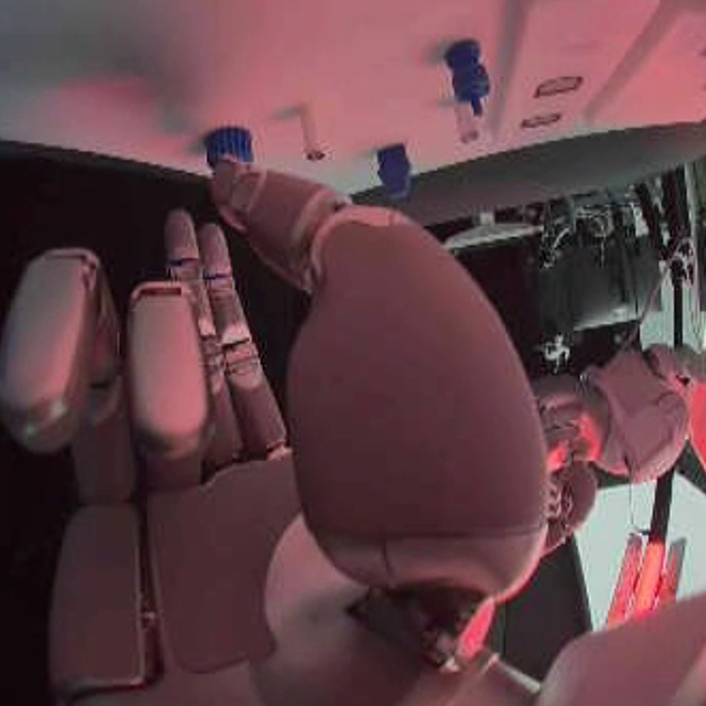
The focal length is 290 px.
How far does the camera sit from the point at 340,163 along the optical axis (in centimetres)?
17.1

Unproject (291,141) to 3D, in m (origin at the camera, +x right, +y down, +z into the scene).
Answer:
(-0.029, -0.086, 0.127)

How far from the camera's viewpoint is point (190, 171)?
0.405 ft

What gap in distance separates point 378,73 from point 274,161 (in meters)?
0.079

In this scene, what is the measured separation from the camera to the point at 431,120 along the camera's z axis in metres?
0.133

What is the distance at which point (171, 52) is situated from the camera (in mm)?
50

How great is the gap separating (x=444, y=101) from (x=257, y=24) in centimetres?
9.9

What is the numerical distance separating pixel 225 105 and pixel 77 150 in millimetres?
66

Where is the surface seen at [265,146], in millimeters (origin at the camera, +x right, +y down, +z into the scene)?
(-42, -84, 124)

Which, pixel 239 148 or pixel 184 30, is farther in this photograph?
pixel 239 148

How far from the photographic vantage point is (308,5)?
0.051 metres

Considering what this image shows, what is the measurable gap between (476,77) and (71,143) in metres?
0.157

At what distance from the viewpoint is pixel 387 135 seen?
0.143 m

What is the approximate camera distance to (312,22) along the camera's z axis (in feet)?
0.189

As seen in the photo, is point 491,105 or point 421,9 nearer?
point 421,9

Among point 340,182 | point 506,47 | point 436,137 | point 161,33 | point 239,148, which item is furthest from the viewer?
point 340,182

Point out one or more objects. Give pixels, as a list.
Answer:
- blue peg (231,148)

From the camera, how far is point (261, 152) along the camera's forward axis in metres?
0.128
